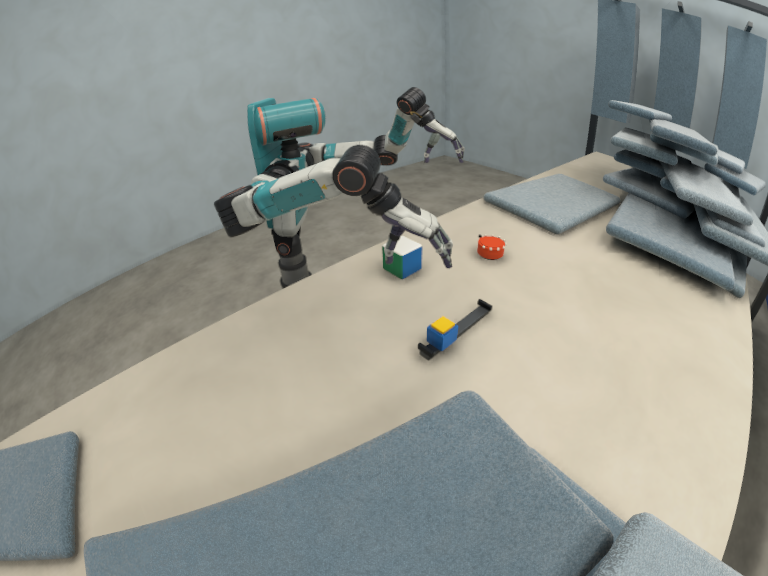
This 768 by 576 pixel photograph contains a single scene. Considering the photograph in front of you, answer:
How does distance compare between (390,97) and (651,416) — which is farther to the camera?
(390,97)

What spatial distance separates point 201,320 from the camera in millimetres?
2228

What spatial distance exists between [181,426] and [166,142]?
3040mm

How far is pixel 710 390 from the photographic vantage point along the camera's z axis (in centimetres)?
59.9

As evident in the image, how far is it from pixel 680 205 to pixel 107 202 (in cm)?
415.1

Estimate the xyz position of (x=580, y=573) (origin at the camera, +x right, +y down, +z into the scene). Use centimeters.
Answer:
(23.9, 34.7, 27.8)

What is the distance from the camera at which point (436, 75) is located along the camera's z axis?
4.427 metres

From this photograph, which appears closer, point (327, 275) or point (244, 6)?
point (327, 275)

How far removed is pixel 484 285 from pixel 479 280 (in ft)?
0.091

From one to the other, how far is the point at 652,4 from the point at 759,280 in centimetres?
319.9

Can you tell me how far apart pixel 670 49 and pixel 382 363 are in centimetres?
332.2

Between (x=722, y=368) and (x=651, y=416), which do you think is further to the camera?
(x=722, y=368)

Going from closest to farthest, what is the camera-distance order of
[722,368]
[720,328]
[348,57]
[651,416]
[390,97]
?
[651,416], [722,368], [720,328], [348,57], [390,97]

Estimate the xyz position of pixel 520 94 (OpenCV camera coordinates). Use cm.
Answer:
(177.0, -251.0, 383.7)

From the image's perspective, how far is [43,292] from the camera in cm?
224.4

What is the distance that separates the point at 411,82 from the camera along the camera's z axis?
421.0 cm

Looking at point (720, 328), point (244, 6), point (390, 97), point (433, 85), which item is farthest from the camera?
point (433, 85)

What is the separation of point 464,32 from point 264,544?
543.9cm

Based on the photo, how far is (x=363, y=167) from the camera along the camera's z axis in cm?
53.2

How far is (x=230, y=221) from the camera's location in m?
0.691

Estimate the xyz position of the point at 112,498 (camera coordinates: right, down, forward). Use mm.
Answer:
(-551, 428, 469)

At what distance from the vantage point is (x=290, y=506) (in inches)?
15.08

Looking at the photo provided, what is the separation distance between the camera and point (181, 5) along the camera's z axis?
6.711 feet
